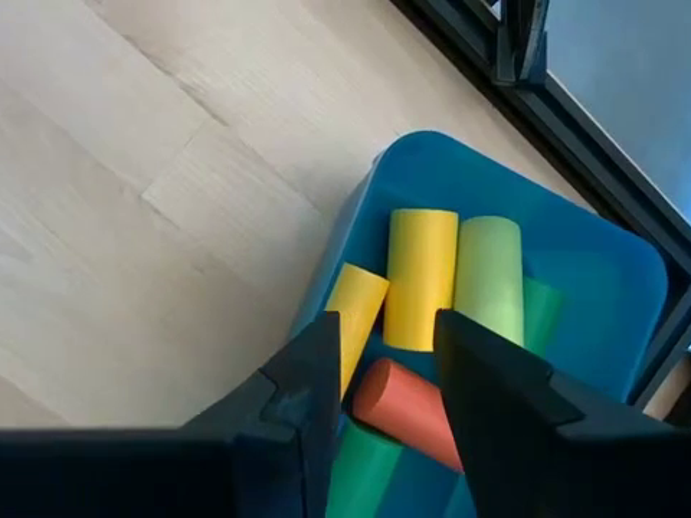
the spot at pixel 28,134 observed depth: 19.0 cm.
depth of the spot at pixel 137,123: 20.0 cm.
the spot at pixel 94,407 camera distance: 19.9 cm.
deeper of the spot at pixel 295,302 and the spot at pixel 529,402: The spot at pixel 295,302.
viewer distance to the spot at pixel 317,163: 21.9 cm.
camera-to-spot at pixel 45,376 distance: 19.4 cm.
